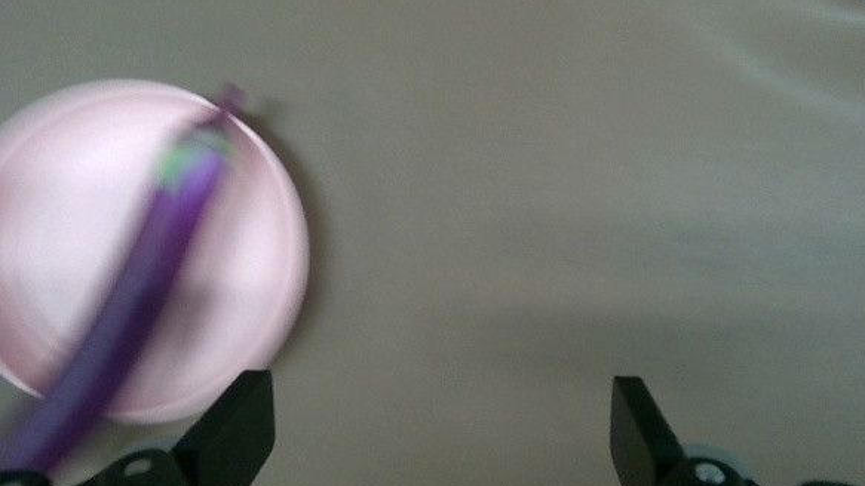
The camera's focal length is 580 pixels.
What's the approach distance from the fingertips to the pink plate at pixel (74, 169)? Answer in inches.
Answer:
The pink plate at pixel (74, 169): 7.7 in.
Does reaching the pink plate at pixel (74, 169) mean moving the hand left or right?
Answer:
I'm going with left.
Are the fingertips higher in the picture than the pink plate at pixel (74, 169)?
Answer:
No.
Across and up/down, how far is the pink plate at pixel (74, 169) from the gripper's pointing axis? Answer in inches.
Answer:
It's 9.5 in to the left and 2.3 in up.
